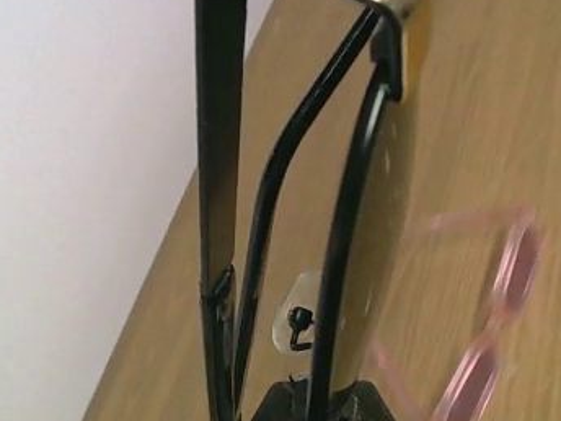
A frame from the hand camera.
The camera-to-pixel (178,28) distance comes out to 666 millimetres.
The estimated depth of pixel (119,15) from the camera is 613 millimetres.
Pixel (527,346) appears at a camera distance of 366 millimetres.
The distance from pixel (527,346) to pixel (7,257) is 414 millimetres.
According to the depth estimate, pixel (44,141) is 565 millimetres from the camera.
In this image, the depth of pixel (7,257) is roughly 546 millimetres.
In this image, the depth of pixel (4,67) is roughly 537 millimetres.
